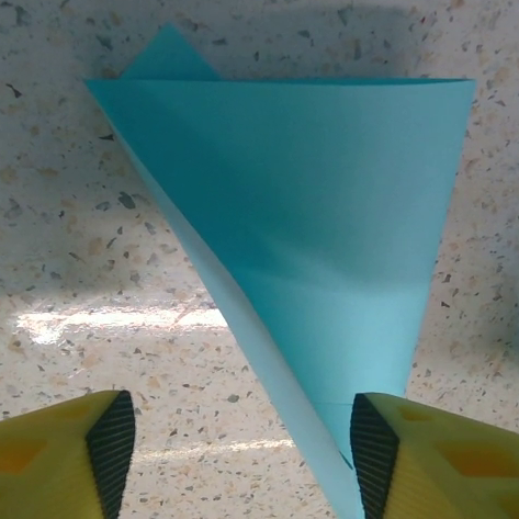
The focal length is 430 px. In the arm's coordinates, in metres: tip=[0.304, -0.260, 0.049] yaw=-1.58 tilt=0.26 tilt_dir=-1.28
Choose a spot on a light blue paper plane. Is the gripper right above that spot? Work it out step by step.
Light blue paper plane: pixel (300, 190)
Spot straight below the gripper: (210, 321)
Error right in the picture ≈ 0.024 m
Error up in the picture ≈ 0.040 m
Picture right, in the arm's axes = (cos(yaw), sin(yaw)) = (cos(-1.58), sin(-1.58)) = (-0.009, -1.000)
Picture up, in the arm's axes = (-sin(yaw), cos(yaw)) = (1.000, -0.009)
Move = error right · picture right + error up · picture up = 0.024 · (-0.009, -1.000) + 0.040 · (1.000, -0.009) = (0.040, -0.024) m
Goal = tip + move = (0.304, -0.260) + (0.040, -0.024) = (0.344, -0.284) m
Length of the move = √(0.040² + (-0.024)²) = 0.047 m
Lined up (within 0.02 m)? 0.047 ≥ 0.02, so no
